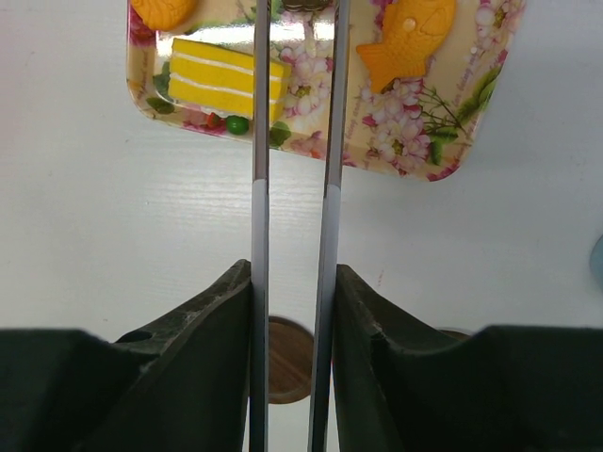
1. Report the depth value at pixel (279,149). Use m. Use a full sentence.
In this image, the depth of pixel (279,149) is roughly 0.230 m.
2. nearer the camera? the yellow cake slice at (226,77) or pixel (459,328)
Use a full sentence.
Of pixel (459,328) and the yellow cake slice at (226,77), the one nearer the lens is the yellow cake slice at (226,77).
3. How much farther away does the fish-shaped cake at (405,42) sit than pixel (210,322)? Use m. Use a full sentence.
The additional distance from the camera to the fish-shaped cake at (405,42), beyond pixel (210,322), is 0.115 m.
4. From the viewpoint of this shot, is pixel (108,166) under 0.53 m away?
Yes.
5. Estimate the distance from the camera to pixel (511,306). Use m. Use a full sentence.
The distance between the camera and pixel (511,306) comes out to 0.269 m.
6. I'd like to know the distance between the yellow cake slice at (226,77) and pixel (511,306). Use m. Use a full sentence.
From the yellow cake slice at (226,77) to pixel (511,306) it is 0.250 m.
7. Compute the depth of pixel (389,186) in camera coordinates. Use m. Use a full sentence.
The camera depth at pixel (389,186) is 0.247 m.
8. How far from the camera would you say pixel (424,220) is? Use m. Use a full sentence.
Along the camera's viewing axis, pixel (424,220) is 0.253 m out.
